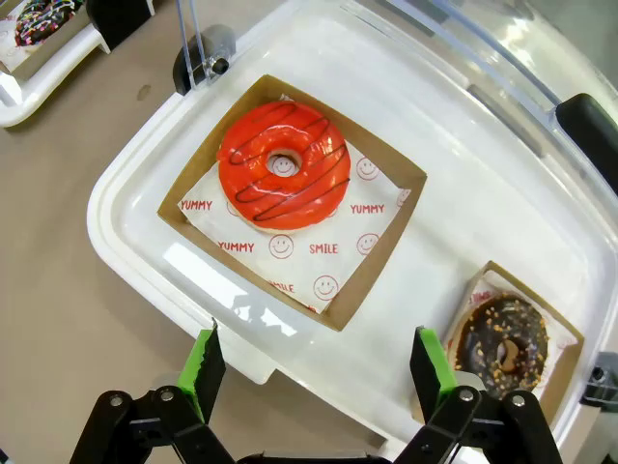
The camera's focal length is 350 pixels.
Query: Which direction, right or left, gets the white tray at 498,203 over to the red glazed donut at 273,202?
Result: left
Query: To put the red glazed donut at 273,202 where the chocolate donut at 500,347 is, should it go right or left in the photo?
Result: right
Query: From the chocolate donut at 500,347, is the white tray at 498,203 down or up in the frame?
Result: up
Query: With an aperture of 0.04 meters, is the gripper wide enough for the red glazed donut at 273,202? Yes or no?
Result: no
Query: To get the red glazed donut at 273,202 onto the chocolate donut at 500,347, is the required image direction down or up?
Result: down
